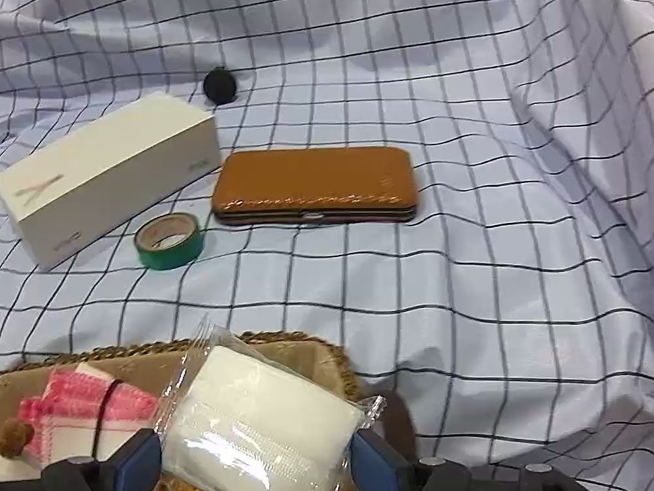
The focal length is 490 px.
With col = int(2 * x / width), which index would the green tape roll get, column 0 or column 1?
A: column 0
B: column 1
A
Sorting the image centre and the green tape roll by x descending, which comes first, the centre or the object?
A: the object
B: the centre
B
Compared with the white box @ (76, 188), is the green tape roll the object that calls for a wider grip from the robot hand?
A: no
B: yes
A
